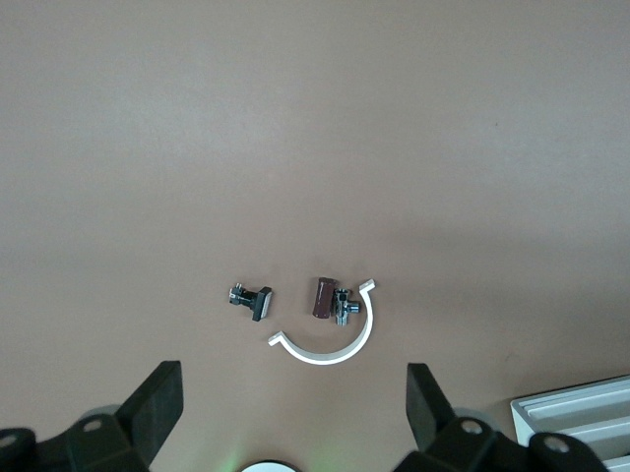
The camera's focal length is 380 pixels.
<question>Would you say the spot at pixel (550, 129) is behind the spot at pixel (383, 432), depth-wise, from the camera's view? Format: JSON</question>
<answer>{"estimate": false}</answer>
<question>Would you say the spot at pixel (119, 269) is behind the spot at pixel (154, 376), depth-wise, from the camera's view? Format: JSON</question>
<answer>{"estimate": true}</answer>
<question>does the camera sit more than 40cm from the spot at pixel (339, 85)
Format: JSON</question>
<answer>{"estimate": true}</answer>
<question>What depth would a depth sensor at the camera report for the spot at pixel (607, 181)? [cm] Format: JSON</question>
<answer>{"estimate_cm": 58.8}</answer>
<question>The spot at pixel (210, 364) — depth? [cm] Format: JSON</question>
<answer>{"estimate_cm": 65.4}</answer>
<question>Estimate the real-world distance between the spot at pixel (550, 129) and the spot at pixel (607, 181). [cm] Format: JSON</question>
<answer>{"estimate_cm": 12.5}</answer>
